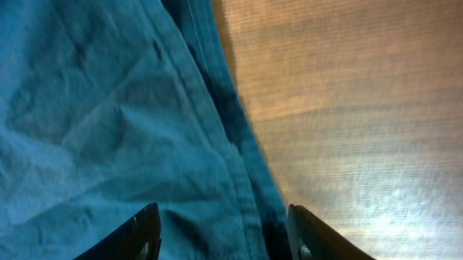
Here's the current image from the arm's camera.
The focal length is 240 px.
**Question:** Tell me the end-effector-frame translation to the navy cloth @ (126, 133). Give it in cm. Round it.
**Answer:** 7 left; 1 up; 6 forward

